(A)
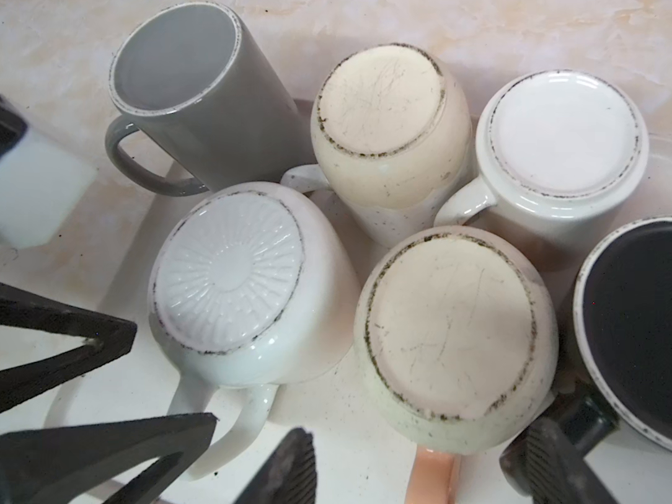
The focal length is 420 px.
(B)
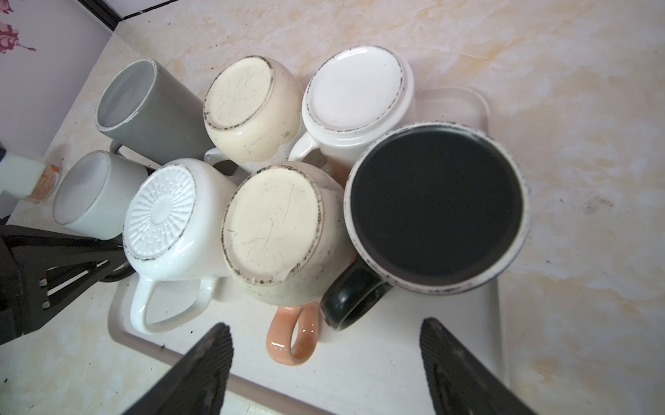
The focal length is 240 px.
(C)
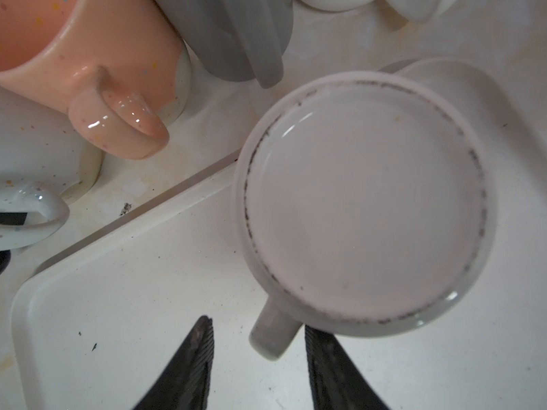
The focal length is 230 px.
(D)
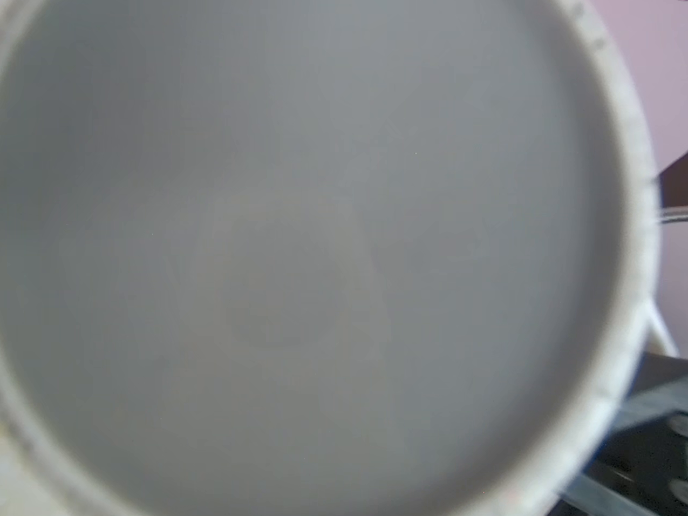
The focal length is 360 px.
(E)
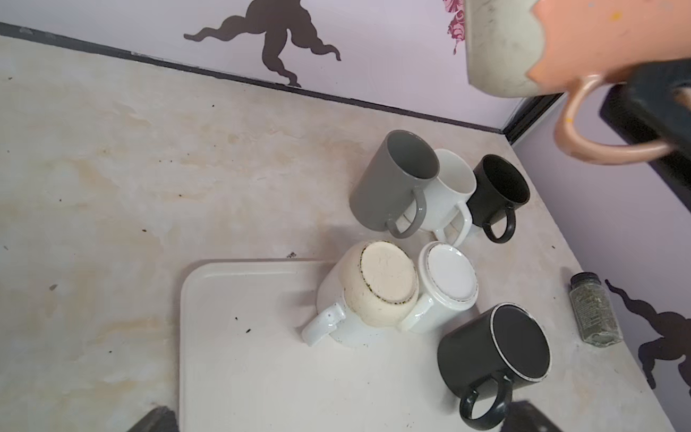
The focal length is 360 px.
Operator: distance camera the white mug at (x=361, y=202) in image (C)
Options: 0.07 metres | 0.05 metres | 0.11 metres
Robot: 0.07 metres
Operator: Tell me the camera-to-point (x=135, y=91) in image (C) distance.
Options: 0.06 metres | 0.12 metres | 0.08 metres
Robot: 0.12 metres
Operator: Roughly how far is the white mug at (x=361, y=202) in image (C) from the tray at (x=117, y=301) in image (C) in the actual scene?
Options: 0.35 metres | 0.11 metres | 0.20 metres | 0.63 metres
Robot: 0.20 metres
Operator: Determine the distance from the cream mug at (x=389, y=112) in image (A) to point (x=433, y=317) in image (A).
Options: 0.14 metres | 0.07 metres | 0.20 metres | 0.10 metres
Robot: 0.10 metres
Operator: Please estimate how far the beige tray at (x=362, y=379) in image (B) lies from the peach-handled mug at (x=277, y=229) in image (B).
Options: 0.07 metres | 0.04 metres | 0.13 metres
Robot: 0.13 metres
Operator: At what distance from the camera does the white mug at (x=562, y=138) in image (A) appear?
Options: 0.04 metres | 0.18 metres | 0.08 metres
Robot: 0.18 metres
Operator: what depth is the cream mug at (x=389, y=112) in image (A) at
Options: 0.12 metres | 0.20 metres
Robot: 0.20 metres
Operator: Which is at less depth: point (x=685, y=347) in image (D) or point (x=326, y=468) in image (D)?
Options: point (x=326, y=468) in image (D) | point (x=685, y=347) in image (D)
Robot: point (x=326, y=468) in image (D)
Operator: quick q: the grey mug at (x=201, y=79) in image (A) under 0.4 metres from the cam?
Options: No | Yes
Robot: Yes
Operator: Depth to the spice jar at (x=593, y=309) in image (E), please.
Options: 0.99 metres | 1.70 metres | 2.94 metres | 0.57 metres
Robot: 0.57 metres
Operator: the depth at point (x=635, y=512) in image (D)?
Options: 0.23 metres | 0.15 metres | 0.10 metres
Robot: 0.15 metres
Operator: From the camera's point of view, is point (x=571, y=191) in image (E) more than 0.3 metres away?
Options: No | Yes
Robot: Yes
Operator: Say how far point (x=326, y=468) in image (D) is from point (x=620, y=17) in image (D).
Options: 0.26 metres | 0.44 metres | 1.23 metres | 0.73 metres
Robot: 0.73 metres
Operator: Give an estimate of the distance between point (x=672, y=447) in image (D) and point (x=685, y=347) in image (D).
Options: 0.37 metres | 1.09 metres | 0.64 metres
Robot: 0.64 metres
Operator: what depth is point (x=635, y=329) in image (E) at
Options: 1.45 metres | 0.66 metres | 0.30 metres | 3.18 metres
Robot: 0.66 metres
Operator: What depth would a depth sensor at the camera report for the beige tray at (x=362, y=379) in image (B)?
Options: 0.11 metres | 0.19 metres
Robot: 0.19 metres
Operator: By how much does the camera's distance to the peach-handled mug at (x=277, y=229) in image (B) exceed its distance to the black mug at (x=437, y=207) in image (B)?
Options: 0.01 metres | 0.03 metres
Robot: 0.03 metres
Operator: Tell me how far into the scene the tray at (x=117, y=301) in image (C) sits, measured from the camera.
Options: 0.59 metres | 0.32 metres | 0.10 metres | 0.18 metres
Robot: 0.18 metres
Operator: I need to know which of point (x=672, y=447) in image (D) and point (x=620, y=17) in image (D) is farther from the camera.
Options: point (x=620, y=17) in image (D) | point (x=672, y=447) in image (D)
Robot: point (x=620, y=17) in image (D)
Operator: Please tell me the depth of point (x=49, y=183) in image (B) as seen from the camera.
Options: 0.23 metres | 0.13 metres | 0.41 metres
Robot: 0.41 metres
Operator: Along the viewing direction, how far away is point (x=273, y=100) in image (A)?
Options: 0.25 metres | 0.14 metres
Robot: 0.25 metres
